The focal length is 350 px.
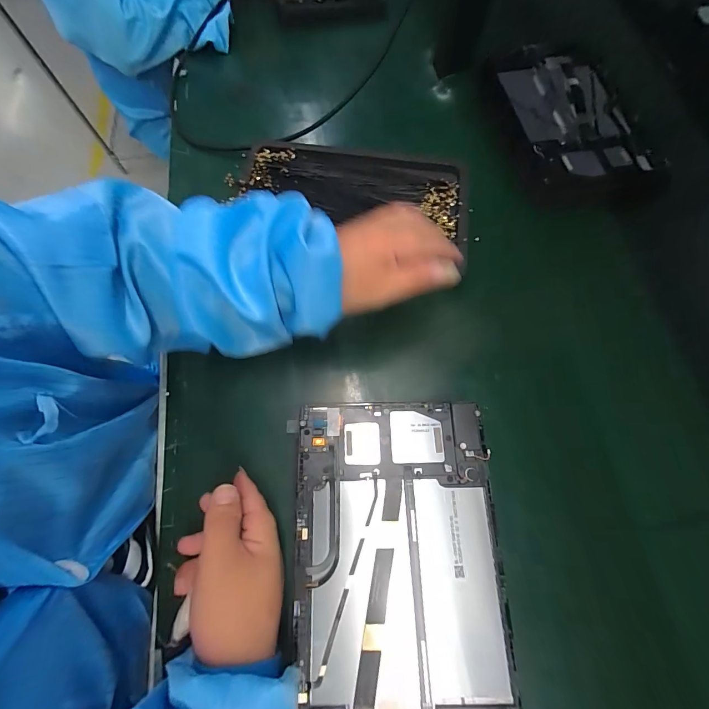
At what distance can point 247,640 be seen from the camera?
0.211 metres

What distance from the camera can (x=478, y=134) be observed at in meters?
0.432

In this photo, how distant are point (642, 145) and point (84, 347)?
60.9 centimetres

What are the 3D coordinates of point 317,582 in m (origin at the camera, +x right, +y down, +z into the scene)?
(-0.027, 0.163, 0.255)

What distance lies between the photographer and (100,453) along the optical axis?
0.778 feet

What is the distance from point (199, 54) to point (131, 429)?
525 mm

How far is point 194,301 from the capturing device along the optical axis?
0.251 metres

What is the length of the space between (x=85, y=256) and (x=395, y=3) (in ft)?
1.891

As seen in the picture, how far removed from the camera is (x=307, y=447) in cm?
28.7

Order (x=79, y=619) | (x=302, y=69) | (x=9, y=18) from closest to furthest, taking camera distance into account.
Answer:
(x=79, y=619) < (x=302, y=69) < (x=9, y=18)

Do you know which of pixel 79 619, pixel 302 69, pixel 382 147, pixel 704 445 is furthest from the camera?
pixel 302 69

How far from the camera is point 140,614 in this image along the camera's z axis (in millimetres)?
255

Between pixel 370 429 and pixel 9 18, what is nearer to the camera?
pixel 370 429

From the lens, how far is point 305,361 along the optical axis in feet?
1.183

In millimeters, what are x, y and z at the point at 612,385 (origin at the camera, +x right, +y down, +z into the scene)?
(287, 34, 395)

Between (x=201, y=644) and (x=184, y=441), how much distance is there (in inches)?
6.11

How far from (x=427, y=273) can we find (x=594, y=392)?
278 mm

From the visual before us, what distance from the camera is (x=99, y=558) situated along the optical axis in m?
0.224

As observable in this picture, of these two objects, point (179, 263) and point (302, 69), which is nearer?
point (179, 263)

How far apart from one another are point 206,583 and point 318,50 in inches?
25.73

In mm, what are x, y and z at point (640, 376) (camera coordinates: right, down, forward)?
(312, 23, 385)

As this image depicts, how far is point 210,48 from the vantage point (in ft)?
1.587

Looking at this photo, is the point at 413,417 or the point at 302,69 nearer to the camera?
the point at 413,417
